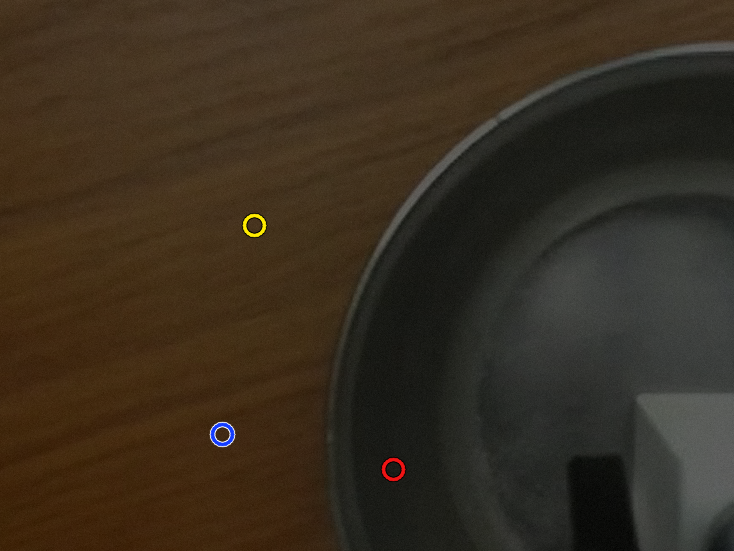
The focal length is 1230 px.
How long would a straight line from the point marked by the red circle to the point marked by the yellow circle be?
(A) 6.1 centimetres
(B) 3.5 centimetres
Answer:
A
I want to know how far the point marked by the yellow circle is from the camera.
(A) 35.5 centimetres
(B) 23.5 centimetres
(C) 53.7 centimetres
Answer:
B
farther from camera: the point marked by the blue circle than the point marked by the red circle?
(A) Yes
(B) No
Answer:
A
